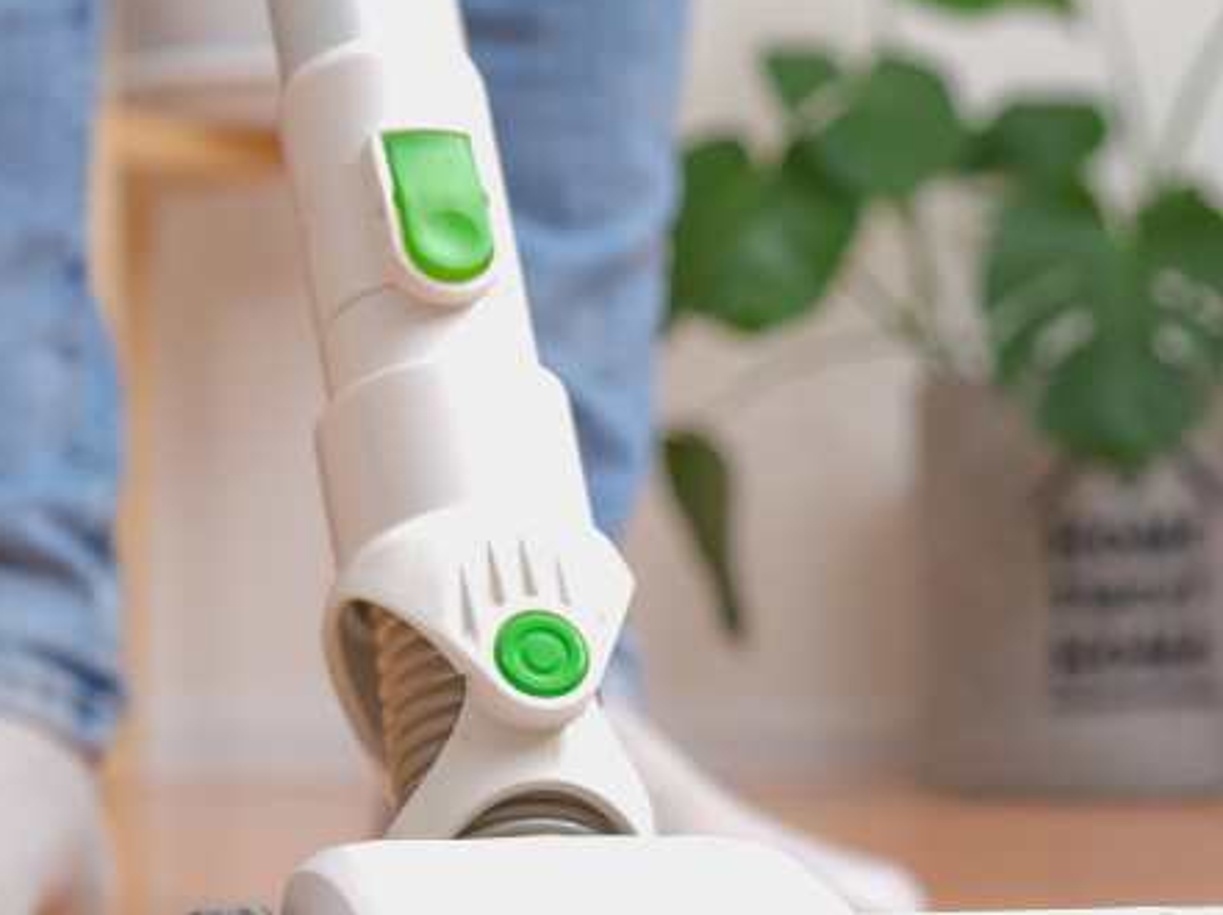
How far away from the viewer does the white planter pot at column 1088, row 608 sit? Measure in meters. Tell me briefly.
It's about 3.18 meters away.
